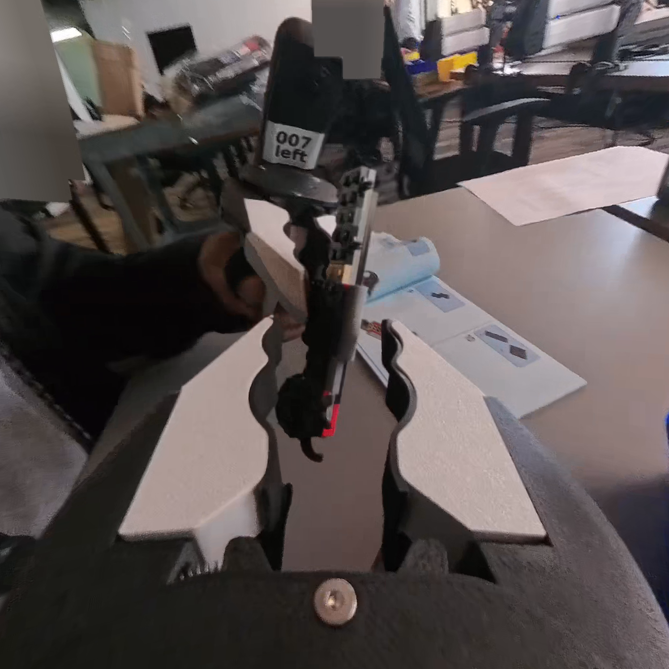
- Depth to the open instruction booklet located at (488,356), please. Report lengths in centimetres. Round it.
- 30 cm
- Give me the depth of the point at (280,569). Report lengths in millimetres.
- 202 mm
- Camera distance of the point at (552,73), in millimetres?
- 1181 mm
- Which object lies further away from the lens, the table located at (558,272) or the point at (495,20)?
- The point at (495,20)
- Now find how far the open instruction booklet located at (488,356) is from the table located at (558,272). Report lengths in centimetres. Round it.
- 15 cm
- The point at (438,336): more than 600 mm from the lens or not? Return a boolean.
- False
